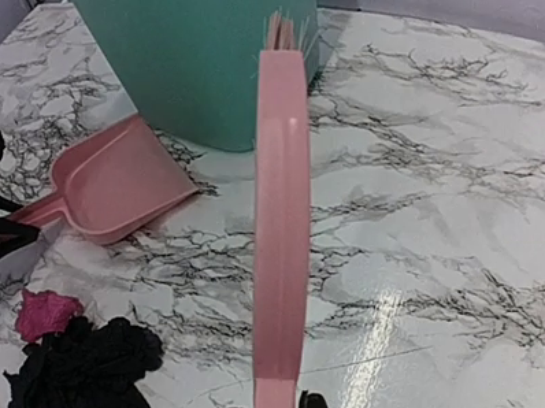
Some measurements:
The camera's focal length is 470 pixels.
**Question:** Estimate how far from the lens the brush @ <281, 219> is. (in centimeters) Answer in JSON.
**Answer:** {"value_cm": 8.0}

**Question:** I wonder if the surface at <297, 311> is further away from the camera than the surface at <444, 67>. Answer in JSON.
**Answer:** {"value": false}

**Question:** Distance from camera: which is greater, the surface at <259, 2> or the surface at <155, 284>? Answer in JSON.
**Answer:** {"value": "surface at <155, 284>"}

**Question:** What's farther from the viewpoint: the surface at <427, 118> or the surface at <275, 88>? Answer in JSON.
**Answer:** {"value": "surface at <427, 118>"}

